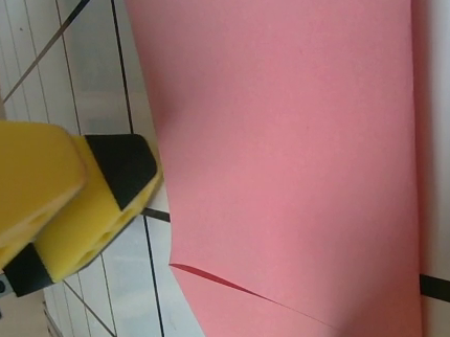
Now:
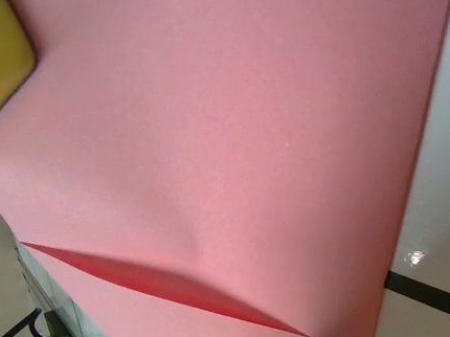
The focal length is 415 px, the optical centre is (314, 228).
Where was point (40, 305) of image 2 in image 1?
out of view
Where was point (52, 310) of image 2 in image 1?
out of view
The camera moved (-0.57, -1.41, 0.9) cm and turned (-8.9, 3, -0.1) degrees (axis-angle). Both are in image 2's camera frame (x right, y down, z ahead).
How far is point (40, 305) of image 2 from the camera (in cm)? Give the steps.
Same point in image 1: out of view, so can't triangulate
Depth by eye ≈ 59.1 cm
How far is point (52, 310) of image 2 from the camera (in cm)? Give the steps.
Same point in image 1: out of view, so can't triangulate
Depth by eye ≈ 50.1 cm
